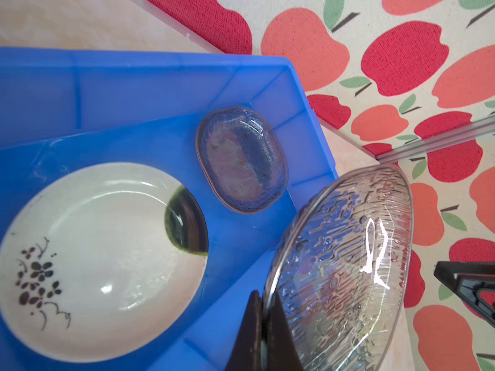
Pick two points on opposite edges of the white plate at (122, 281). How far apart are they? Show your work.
Real size ≈ 14.5 cm
Edges: (57, 180), (139, 347)
Size in pixels = √((139 − 57)² + (347 − 180)²) = 186 px
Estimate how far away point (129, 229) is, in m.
0.201
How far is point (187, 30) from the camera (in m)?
0.334
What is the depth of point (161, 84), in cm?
19.2
